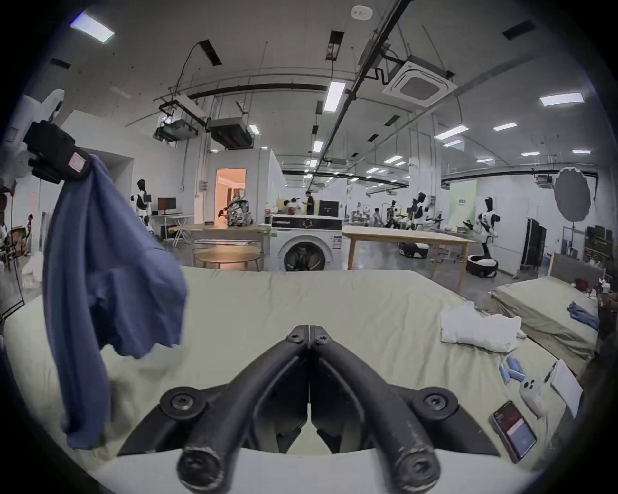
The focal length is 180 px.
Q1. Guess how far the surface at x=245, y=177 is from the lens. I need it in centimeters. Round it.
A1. approximately 592 cm

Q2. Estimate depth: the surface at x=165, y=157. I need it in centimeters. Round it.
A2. approximately 418 cm

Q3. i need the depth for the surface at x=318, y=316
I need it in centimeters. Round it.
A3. approximately 55 cm

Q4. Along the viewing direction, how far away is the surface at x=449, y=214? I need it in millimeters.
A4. approximately 4177 mm

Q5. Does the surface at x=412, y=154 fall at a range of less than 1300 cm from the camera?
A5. yes

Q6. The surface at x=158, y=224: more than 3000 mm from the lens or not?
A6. yes

